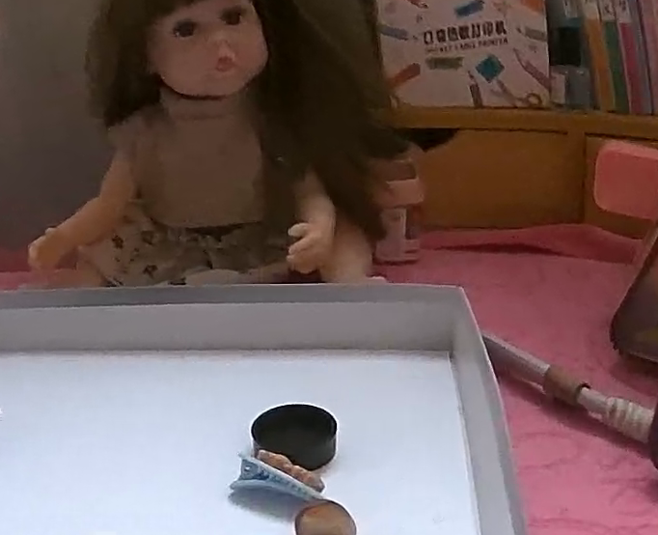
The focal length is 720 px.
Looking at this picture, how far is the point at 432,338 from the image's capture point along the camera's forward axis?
0.348m

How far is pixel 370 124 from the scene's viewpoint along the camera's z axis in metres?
0.420

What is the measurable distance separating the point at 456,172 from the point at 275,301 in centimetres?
19.4

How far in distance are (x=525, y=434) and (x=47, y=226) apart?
0.369 meters

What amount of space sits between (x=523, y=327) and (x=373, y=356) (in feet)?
0.294

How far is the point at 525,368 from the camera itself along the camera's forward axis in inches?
12.39

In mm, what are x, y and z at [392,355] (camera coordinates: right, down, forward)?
(31, 42, 345)

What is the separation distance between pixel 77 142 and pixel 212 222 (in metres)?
0.142

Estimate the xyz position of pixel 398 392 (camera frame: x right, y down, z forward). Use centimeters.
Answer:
(3.2, 5.4, 31.6)

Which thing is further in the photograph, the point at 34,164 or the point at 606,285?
the point at 34,164

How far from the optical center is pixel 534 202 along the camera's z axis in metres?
0.488

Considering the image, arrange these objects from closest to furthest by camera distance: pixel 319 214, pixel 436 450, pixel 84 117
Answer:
1. pixel 436 450
2. pixel 319 214
3. pixel 84 117

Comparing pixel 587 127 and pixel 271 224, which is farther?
pixel 587 127

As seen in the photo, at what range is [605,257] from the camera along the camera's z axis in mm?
462

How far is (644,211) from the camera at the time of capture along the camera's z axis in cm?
34.6

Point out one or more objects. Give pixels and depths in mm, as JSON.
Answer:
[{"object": "white shallow tray", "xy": [210, 299], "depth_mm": 352}, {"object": "pen", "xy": [558, 376], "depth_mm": 301}]

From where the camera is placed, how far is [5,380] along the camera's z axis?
333mm

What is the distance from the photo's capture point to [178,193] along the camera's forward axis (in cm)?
42.7
